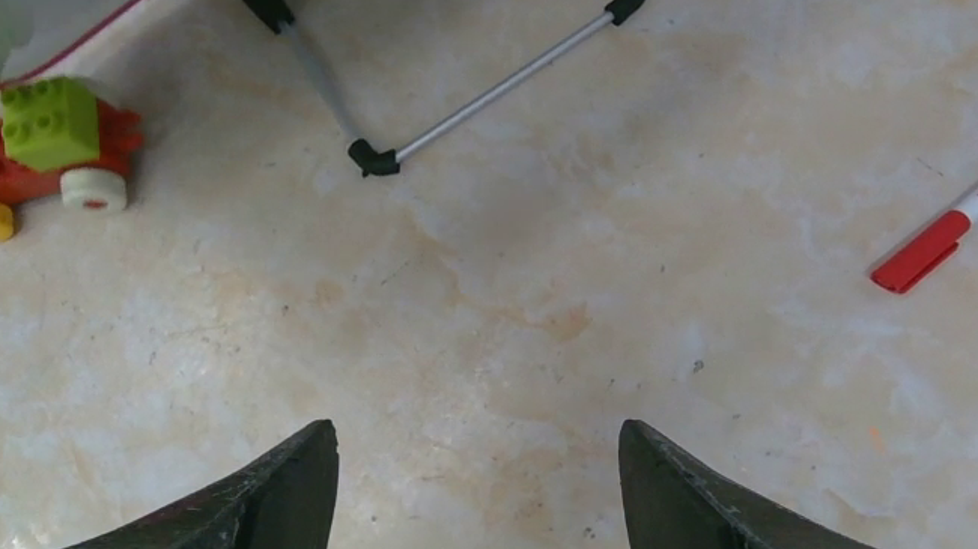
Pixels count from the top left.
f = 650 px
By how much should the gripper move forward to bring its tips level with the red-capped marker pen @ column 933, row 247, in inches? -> 4.5 inches
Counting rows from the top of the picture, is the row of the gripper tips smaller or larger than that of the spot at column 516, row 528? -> smaller
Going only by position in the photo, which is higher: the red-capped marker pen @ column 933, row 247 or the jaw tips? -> the red-capped marker pen @ column 933, row 247
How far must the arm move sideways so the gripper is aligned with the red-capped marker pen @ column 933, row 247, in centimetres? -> 17.9 centimetres right
